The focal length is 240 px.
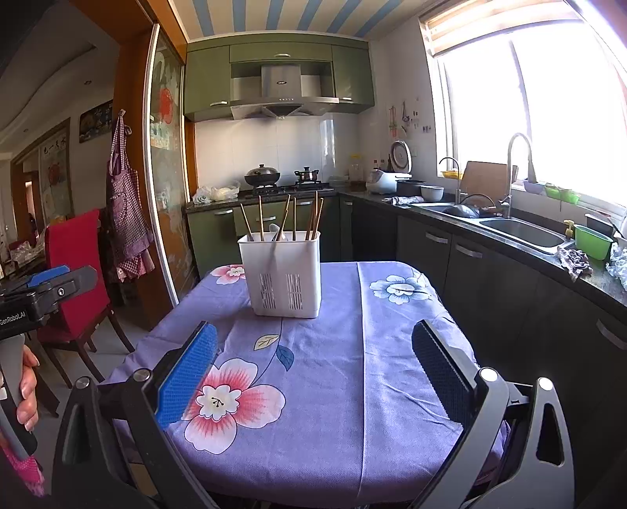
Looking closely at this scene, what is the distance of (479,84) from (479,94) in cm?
7.8

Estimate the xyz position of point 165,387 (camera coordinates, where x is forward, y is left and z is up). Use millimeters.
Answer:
(64, 51, -45)

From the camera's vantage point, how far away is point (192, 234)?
1.81 meters

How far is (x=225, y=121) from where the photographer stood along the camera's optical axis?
2.04 meters

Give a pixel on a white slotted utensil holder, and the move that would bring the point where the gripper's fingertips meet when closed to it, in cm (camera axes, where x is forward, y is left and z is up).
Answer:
(283,272), offset (29.6, 5.0, 1.2)

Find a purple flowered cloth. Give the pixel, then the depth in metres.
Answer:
(333, 352), 0.363 metres

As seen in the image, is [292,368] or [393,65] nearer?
[292,368]

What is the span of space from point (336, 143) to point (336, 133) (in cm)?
11.2

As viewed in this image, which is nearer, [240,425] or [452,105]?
[240,425]

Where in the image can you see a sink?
(521, 231)

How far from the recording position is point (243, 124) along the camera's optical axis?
6.859 ft

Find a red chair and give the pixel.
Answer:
(75, 244)

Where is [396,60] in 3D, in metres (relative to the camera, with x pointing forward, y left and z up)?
(1.498, -0.752, 1.756)

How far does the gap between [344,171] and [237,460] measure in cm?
263.0

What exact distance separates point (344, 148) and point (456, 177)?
4.633 feet

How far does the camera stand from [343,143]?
2402 millimetres

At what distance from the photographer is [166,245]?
1.33m

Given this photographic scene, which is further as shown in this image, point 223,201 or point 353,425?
point 223,201

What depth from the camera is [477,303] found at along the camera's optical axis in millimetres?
697

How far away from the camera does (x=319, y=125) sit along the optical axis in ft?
7.46

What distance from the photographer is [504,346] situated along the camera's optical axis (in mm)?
558
